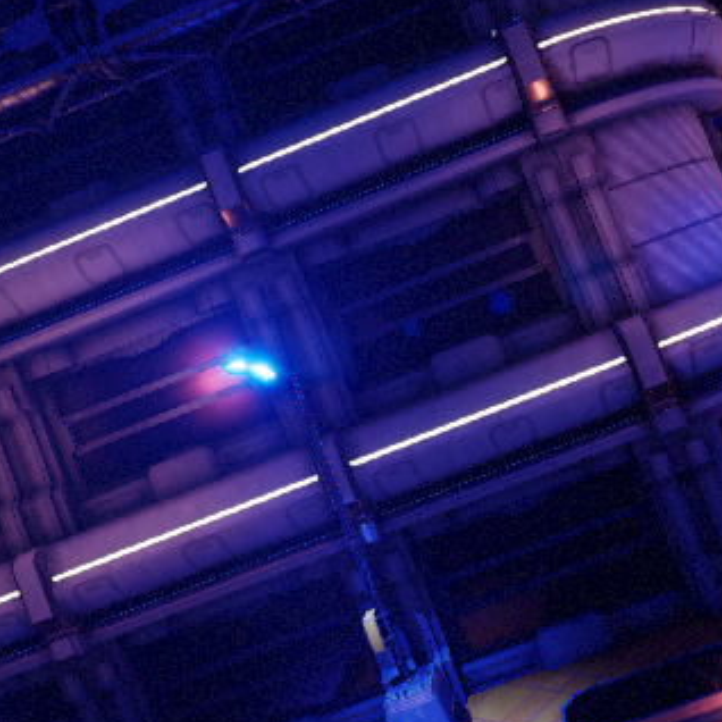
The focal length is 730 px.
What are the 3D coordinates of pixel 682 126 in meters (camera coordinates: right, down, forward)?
(5.44, -3.98, 11.48)

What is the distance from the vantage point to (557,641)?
1138 cm

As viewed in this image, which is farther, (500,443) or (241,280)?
(241,280)

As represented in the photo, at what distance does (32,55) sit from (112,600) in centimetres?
789

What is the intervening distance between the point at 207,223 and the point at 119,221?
1.35 meters

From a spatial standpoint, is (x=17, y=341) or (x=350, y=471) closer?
(x=350, y=471)

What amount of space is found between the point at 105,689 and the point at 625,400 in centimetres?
947

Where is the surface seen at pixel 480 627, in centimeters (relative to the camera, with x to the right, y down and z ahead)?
(201, 433, 1199)

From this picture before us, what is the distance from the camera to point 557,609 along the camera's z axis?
462 inches

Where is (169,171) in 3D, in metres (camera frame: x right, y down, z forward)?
(-3.11, -3.18, 12.36)

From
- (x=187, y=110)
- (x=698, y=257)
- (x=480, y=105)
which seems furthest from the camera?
(x=187, y=110)

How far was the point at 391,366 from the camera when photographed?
12052 mm

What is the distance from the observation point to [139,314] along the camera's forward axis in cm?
1268

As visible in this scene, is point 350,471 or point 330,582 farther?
point 330,582

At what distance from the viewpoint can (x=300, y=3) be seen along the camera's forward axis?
362 inches

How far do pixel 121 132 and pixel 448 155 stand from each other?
567 centimetres

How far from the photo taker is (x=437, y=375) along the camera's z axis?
38.0ft

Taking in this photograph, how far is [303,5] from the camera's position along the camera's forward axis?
9.20 meters

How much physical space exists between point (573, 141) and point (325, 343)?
5.06m

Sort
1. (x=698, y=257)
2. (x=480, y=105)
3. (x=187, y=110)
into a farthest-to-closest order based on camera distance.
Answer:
(x=187, y=110) > (x=698, y=257) > (x=480, y=105)

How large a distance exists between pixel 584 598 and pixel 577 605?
0.16 m

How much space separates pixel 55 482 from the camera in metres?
12.9

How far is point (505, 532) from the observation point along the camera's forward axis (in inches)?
466
